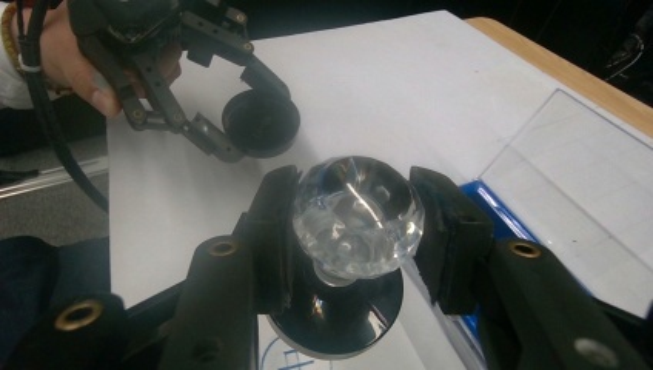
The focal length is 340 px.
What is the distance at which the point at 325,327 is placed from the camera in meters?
0.099

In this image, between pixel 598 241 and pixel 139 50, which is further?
pixel 598 241

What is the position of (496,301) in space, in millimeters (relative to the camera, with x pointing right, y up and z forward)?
(35, -24, 68)

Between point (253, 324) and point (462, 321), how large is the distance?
17.7 cm

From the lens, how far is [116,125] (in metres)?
0.316

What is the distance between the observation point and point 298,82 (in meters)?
0.376

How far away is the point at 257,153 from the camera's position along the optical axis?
224 millimetres

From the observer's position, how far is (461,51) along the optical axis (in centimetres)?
44.3

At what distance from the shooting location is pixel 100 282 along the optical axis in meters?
0.263

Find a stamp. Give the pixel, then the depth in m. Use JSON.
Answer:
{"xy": [356, 216], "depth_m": 0.082}

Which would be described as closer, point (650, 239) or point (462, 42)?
point (650, 239)

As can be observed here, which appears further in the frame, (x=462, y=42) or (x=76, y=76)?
(x=462, y=42)

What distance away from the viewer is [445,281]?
0.080 metres

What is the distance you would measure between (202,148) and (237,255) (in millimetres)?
170

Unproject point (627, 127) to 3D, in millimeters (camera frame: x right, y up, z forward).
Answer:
(318, 61, 350)

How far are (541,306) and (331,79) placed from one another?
35.8cm

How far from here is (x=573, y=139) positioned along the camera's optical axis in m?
0.223

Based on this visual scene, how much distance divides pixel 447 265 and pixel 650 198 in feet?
1.063
